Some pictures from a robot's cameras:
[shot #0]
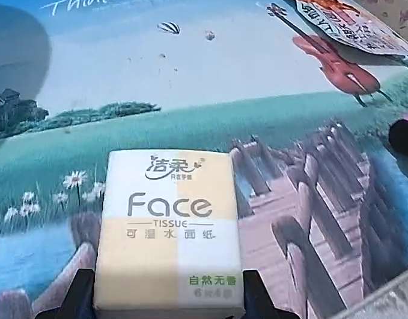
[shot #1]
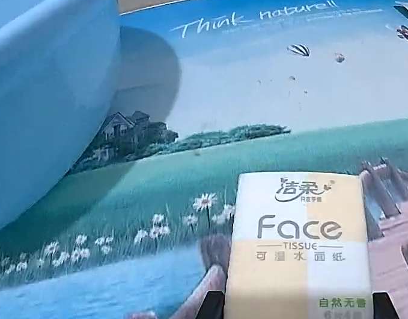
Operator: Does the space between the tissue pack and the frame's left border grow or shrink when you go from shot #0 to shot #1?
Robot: grow
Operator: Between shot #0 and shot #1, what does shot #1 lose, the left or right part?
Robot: right
